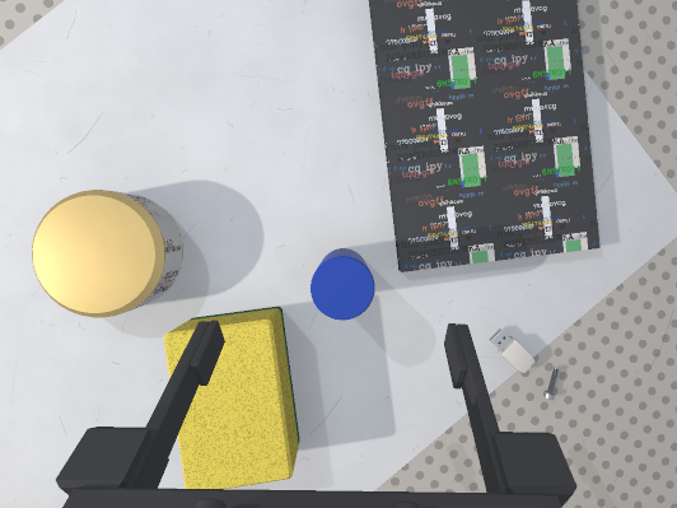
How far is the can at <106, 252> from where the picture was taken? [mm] Approximately 240 mm.
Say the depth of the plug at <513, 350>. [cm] Approximately 26.6 cm.
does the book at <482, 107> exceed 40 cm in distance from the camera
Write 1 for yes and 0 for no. 0
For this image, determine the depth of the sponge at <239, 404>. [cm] Approximately 24.1 cm.
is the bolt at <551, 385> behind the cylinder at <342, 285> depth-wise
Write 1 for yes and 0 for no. 1
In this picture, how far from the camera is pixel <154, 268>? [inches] Approximately 9.5 in.
